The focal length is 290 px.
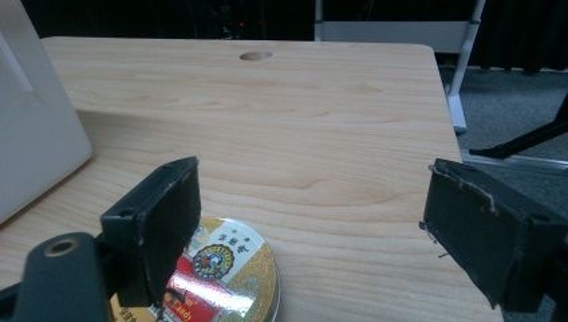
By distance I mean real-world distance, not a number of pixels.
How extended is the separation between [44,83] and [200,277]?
0.17 metres

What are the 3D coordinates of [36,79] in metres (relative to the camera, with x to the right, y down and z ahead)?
(-0.153, -0.051, 0.179)

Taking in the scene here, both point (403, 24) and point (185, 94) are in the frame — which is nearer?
point (185, 94)

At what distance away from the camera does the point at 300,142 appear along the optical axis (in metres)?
0.24

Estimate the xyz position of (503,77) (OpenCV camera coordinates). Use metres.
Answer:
(1.358, -0.521, 1.778)

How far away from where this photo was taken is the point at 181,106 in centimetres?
30.7

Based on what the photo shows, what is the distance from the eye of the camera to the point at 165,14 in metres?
1.79

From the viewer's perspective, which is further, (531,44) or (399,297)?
(531,44)

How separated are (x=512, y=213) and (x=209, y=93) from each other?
0.31m

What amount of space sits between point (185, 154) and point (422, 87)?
0.25 meters

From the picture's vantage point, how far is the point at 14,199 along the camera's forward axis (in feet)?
0.59

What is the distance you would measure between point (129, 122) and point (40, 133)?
0.10m

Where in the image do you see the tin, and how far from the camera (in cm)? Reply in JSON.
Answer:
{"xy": [219, 273], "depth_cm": 12.2}

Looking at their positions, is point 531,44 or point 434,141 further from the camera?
point 531,44

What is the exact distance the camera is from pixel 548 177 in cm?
107.6

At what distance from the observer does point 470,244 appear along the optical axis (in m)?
0.08

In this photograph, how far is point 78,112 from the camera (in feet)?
1.03

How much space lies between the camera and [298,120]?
0.881ft
